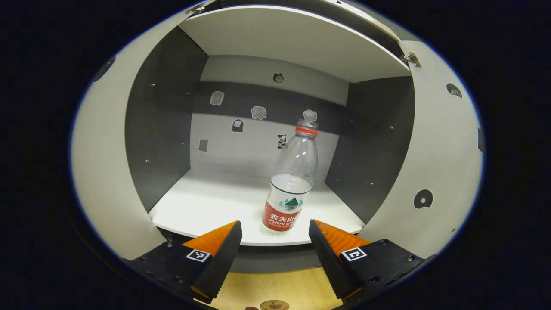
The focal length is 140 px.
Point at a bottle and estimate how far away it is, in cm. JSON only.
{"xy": [291, 181], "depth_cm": 17.1}
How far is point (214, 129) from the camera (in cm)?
37.8
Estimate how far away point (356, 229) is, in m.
0.24
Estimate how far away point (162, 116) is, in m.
0.20
